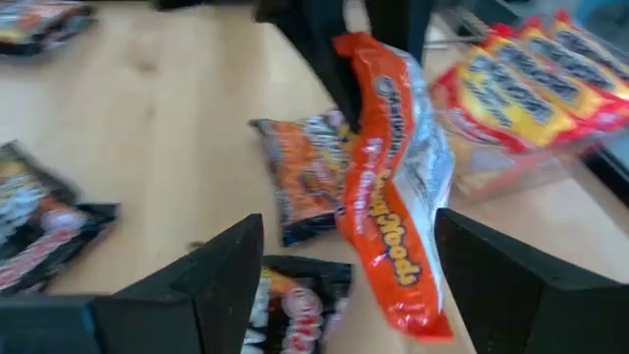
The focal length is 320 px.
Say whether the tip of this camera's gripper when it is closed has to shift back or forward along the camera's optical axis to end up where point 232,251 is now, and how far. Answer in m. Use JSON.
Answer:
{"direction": "back", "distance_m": 0.034}

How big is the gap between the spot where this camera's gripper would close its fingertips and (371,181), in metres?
0.036

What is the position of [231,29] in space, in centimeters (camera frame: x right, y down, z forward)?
(-12.7, -22.9, 49.2)

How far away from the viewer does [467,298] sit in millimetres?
86

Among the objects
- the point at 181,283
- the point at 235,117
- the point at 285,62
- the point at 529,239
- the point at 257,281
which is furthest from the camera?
the point at 285,62

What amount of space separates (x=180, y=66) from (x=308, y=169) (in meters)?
0.260

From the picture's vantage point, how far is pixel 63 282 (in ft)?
0.769

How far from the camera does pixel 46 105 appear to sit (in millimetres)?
349

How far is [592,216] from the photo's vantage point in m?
0.331

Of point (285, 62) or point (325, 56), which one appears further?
point (285, 62)

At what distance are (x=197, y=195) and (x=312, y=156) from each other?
0.371ft

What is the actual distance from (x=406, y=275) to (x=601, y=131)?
0.942ft

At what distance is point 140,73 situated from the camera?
40.1cm

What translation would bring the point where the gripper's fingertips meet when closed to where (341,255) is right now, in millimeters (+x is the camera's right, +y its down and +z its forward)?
(14, 49, 164)

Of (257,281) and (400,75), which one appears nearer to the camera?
(257,281)

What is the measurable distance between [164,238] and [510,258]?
26.0cm

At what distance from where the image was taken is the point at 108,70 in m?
0.399

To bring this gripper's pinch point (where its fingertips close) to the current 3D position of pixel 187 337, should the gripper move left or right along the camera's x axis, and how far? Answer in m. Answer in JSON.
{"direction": "left", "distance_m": 0.032}

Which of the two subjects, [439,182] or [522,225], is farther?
[522,225]

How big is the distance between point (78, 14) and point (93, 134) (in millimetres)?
228

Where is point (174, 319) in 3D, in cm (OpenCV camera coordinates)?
(-2.2, 2.2, 4.9)

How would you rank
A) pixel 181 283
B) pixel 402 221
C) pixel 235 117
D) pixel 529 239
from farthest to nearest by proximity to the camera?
pixel 235 117, pixel 529 239, pixel 402 221, pixel 181 283

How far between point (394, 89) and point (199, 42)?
16.28 inches

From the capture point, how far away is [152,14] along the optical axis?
49.7cm

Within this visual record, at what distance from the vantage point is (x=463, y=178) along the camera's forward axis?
0.306 metres

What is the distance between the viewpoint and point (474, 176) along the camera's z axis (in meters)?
0.302

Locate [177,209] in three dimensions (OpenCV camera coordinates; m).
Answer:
(-0.121, 0.030, 0.284)
